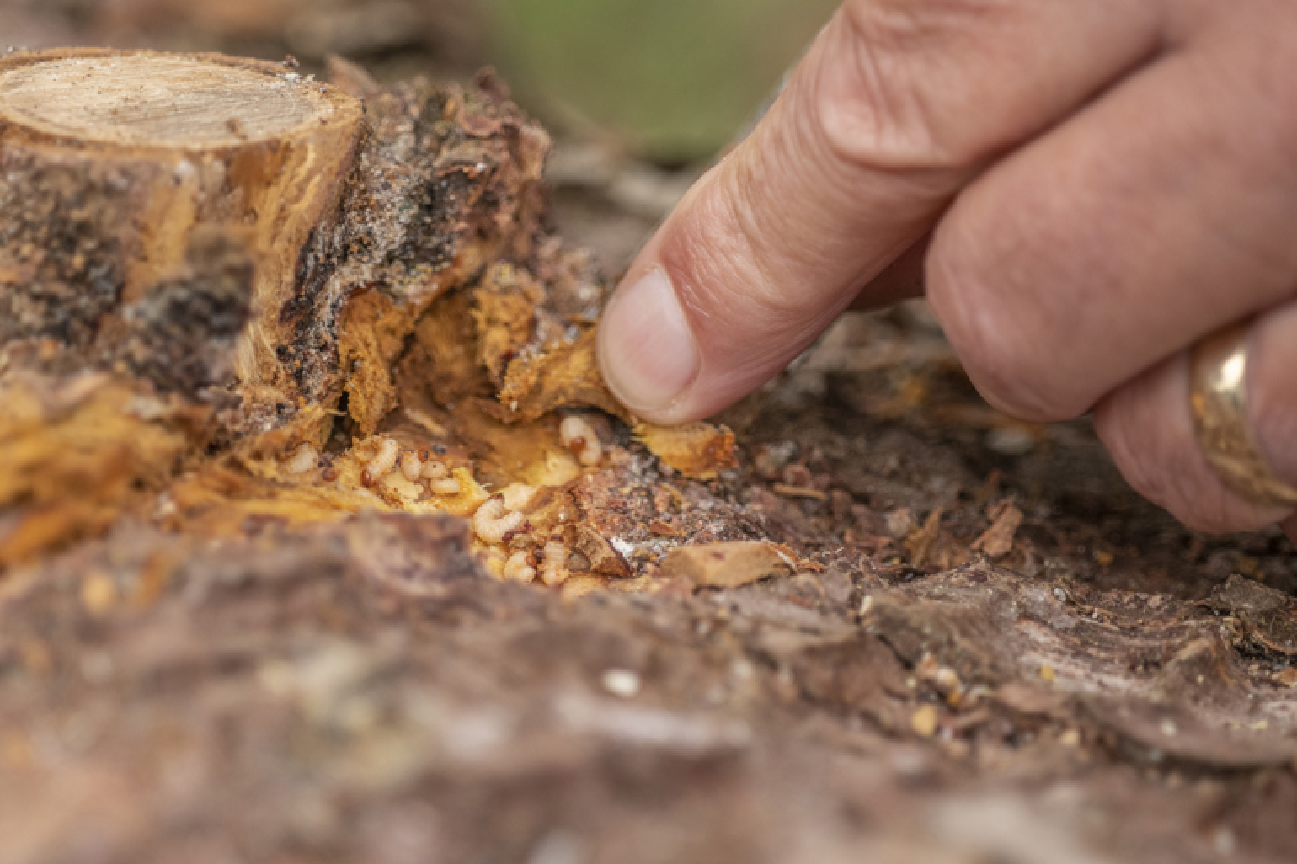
- Which of the wood chip seen at 726,565 or the spot at 684,423 is the shorter distance from the camera?
a: the spot at 684,423 b: the wood chip seen at 726,565
- b: the wood chip seen at 726,565
- Is the spot at 275,620 or the spot at 920,91 the nearer one?
a: the spot at 275,620 b: the spot at 920,91
- a: the spot at 275,620
- How far does the spot at 49,339 lie from the point of view of this shot?
a: 6.2 centimeters b: 11.4 centimeters
- b: 11.4 centimeters
- I need the actual distance from the spot at 275,620 to the wood chip seen at 726,565, not the on-screen one.
a: 9.2 centimeters b: 4.7 centimeters
- b: 4.7 centimeters
- How long would a straight line from the spot at 920,91 to the spot at 684,423 be?
a: 3.7 centimeters b: 5.5 centimeters c: 2.5 centimeters
- b: 5.5 centimeters
